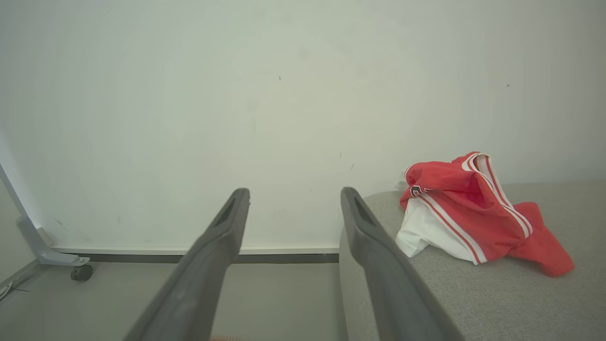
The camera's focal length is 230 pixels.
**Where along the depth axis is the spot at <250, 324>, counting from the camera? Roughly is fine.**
~62 cm

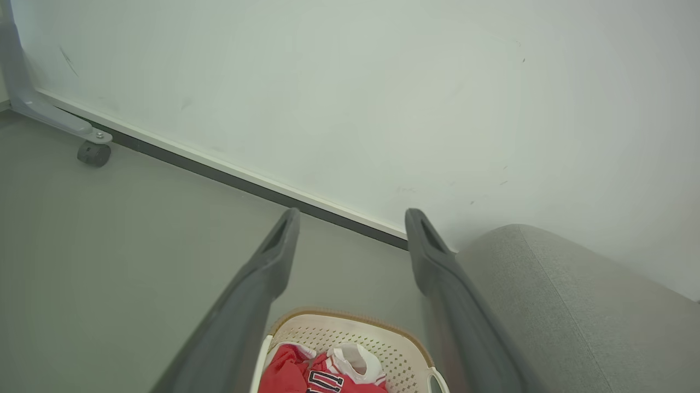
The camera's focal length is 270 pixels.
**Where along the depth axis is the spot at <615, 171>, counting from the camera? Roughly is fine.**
~67 cm

